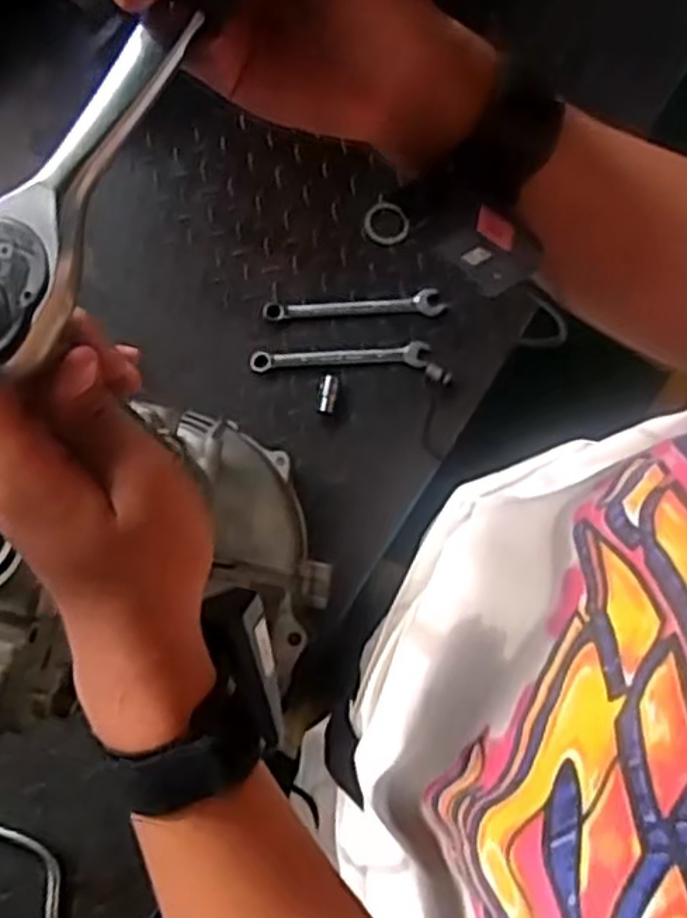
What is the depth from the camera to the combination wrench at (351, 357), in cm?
94.0
